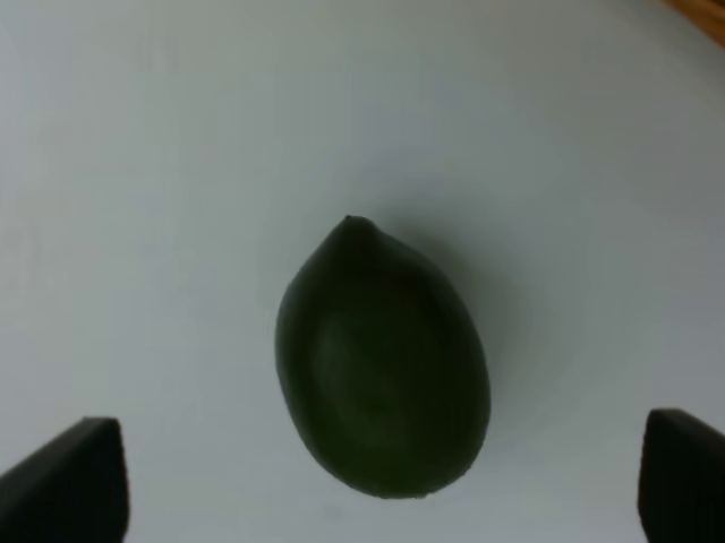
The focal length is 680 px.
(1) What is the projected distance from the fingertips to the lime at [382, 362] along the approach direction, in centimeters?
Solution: 5.2 centimeters
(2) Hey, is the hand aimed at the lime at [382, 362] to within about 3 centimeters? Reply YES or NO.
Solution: YES
